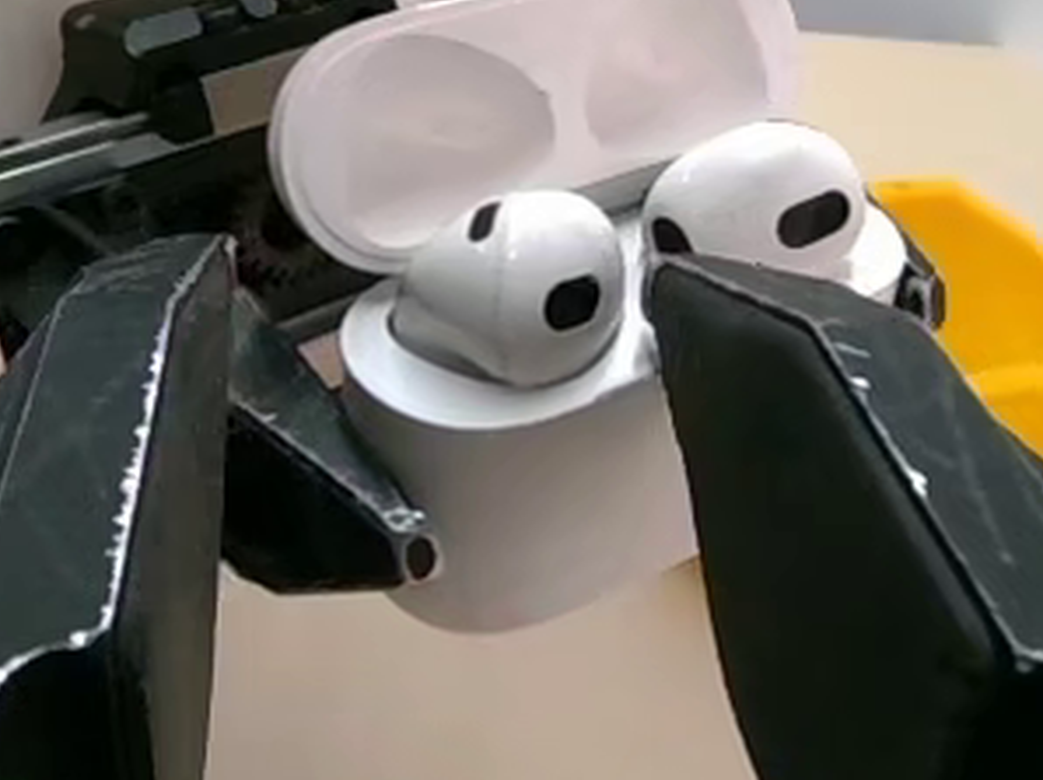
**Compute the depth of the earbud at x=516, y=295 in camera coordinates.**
4.3 in

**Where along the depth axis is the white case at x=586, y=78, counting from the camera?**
5.1 in

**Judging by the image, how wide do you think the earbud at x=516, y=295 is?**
0.7 in

